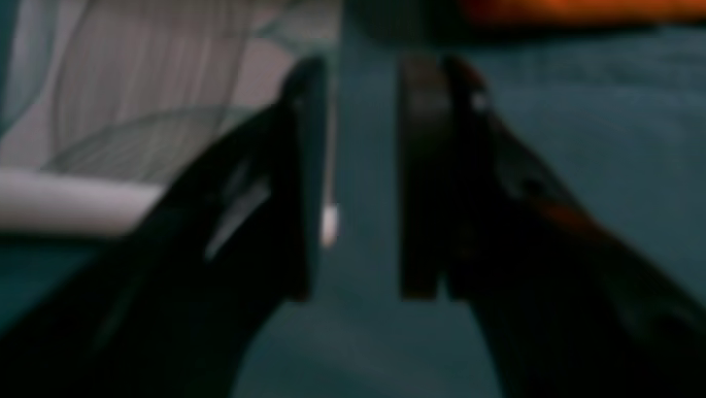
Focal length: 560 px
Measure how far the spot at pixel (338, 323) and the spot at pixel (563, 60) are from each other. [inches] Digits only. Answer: 5.9
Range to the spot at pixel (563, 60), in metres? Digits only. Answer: 0.244
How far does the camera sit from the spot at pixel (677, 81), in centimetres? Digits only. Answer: 25.4
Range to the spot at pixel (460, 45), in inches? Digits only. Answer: 9.2
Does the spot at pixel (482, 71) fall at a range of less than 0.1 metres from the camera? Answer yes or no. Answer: no
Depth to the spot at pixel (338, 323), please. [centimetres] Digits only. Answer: 21.4
